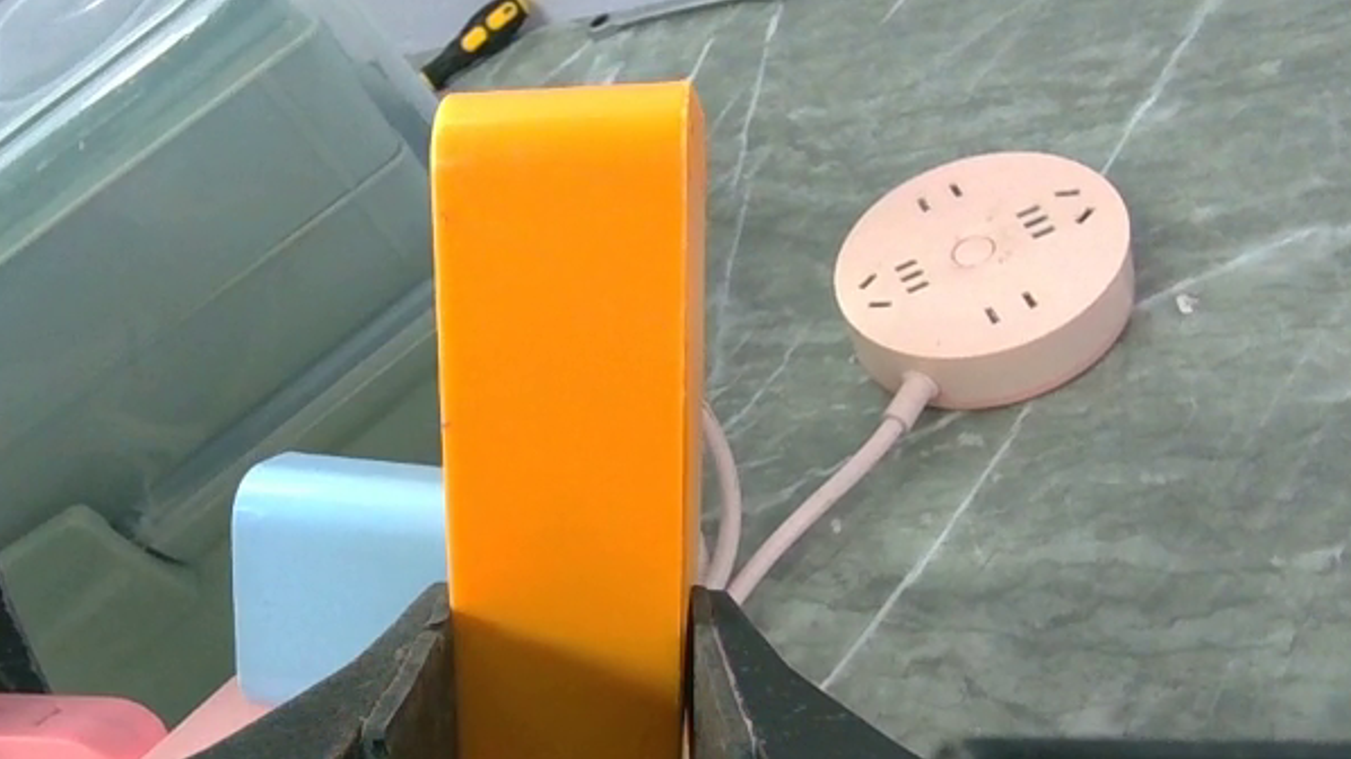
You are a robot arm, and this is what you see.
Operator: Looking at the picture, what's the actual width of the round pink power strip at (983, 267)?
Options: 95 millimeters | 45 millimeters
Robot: 95 millimeters
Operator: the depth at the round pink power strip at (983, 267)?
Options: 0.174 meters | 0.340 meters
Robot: 0.340 meters
